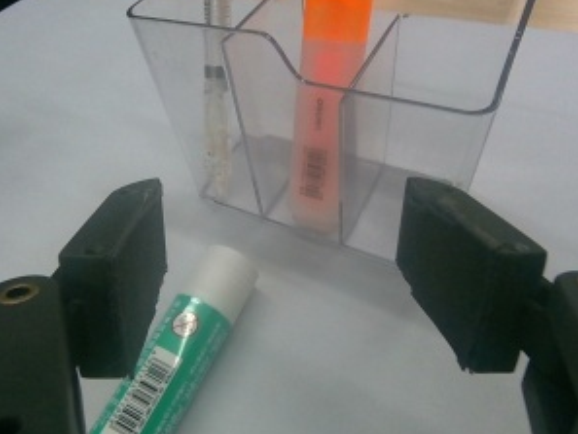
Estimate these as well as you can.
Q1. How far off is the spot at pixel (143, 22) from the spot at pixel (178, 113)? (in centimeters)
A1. 4 centimeters

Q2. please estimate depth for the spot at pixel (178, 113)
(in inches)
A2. 7 inches

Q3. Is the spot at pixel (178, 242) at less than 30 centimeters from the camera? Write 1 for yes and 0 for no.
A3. 1

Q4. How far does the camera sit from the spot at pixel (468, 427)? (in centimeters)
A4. 15 centimeters

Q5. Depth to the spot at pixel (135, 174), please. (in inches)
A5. 10 inches

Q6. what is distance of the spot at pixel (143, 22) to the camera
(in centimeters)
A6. 14 centimeters

